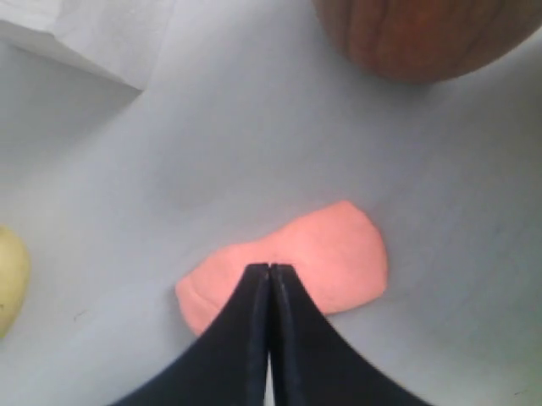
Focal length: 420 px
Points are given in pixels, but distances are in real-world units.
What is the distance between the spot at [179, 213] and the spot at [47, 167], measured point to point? approx. 2.2 inches
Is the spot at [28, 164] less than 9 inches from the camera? yes
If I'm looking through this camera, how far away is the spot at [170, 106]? approx. 6.5 inches
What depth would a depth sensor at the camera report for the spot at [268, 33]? approx. 6.4 inches
